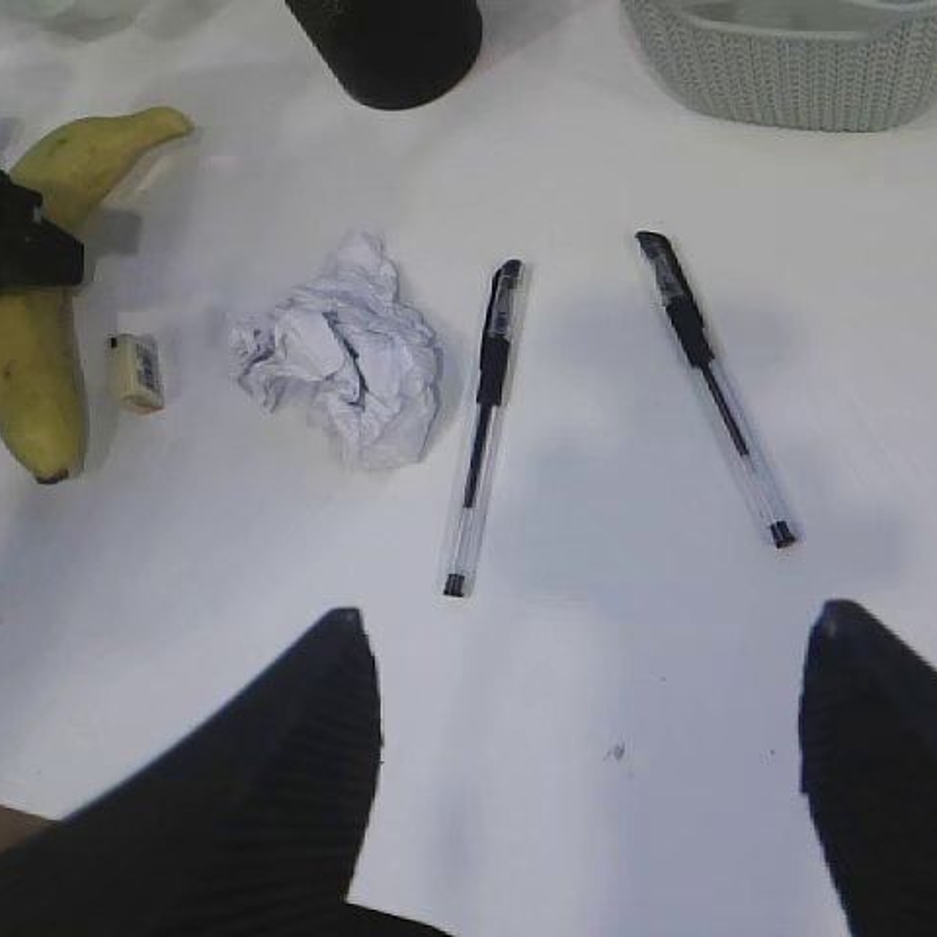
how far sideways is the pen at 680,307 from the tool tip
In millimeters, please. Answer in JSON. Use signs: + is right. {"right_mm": 47}
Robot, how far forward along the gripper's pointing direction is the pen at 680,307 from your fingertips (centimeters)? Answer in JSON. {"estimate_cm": 29}
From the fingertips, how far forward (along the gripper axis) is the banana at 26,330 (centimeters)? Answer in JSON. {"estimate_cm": 33}
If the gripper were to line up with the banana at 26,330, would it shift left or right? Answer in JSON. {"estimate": "left"}
